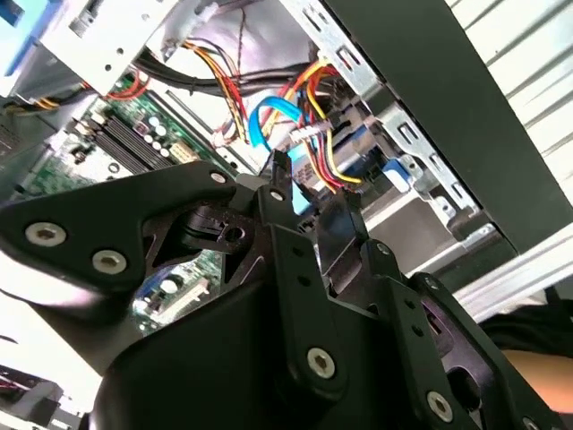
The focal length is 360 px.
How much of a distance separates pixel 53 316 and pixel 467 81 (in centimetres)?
17.5

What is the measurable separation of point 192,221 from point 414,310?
65mm

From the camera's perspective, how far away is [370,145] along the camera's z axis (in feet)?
0.682

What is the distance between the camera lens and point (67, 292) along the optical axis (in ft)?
0.199

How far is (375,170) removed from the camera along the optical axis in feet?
0.676

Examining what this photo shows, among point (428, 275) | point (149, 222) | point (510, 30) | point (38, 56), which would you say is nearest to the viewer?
point (149, 222)

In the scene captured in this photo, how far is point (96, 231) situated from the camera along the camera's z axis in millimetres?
70

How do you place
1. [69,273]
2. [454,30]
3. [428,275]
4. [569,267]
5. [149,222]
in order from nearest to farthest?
[69,273] → [149,222] → [428,275] → [454,30] → [569,267]

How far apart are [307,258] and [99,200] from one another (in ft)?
0.165

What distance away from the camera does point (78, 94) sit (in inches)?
12.10

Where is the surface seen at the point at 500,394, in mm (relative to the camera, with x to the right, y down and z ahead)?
(51, 43, 82)

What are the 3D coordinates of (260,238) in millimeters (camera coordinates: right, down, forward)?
(-7, 7, 99)

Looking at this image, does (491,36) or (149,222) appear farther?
(491,36)

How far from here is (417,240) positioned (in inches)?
10.05

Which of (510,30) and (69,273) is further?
(510,30)

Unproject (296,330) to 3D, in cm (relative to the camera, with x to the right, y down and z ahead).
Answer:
(0.2, 2.2, 6.8)

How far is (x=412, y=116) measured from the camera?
0.173m

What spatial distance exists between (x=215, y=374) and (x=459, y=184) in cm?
17.3

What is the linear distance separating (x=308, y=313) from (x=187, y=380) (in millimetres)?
27

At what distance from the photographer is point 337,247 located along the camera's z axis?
13.0 cm

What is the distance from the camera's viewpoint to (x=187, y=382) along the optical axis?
2.26 inches

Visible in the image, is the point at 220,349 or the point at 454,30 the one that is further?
the point at 454,30

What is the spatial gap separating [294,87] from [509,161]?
0.145 m
